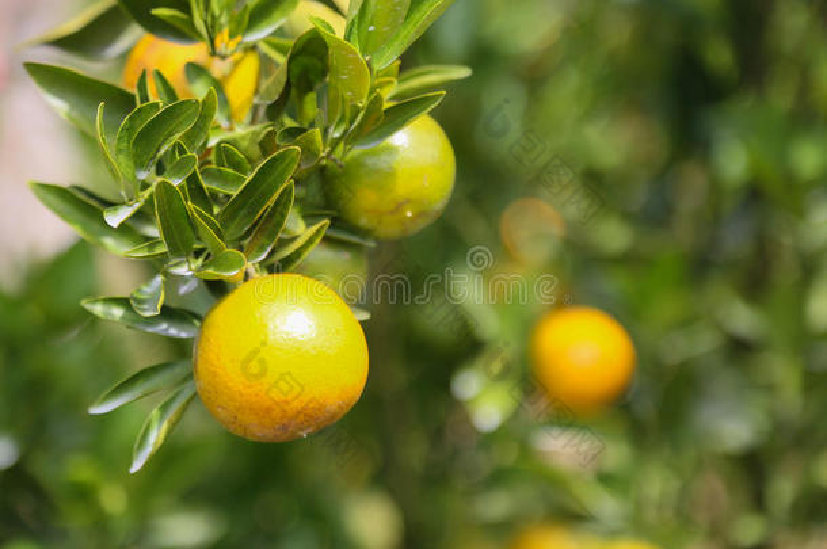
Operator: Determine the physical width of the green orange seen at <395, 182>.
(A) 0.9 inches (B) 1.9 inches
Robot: B
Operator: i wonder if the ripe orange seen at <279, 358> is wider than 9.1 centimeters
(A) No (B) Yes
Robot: A
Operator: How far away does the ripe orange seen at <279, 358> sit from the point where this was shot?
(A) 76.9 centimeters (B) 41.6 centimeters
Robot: B
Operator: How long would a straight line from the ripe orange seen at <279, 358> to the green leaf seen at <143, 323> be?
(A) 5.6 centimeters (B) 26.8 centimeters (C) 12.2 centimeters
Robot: A
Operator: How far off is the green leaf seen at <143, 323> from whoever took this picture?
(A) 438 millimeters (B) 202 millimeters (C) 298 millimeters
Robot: A
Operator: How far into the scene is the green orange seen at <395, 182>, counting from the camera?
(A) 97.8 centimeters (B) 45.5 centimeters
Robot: B
